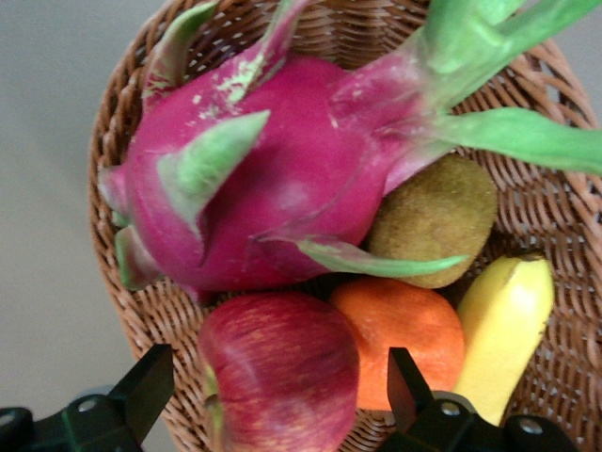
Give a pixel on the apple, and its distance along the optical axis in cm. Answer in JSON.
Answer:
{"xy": [277, 372], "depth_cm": 12.6}

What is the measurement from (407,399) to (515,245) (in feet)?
0.366

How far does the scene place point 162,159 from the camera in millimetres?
113

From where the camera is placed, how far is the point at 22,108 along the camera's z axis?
0.249m

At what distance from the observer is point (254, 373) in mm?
126

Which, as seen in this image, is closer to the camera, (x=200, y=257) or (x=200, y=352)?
(x=200, y=257)

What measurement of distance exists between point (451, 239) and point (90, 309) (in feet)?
0.865

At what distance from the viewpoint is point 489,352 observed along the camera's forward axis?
17.6 cm

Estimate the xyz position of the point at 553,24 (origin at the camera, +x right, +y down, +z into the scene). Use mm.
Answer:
(61, -50, 88)

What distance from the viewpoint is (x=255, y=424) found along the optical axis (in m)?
0.120

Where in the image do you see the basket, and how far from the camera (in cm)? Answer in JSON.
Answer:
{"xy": [102, 224], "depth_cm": 18.5}

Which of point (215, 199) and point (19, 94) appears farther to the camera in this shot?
point (19, 94)

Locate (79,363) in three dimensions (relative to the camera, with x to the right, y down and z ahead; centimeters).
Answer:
(-18.1, 10.7, 29.1)

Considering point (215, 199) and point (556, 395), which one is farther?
point (556, 395)

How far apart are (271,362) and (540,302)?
12.6 centimetres

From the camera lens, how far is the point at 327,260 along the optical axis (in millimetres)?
119

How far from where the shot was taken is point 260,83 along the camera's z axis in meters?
0.113

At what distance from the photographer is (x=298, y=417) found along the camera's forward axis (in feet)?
0.403

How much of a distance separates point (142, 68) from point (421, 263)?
0.482 ft
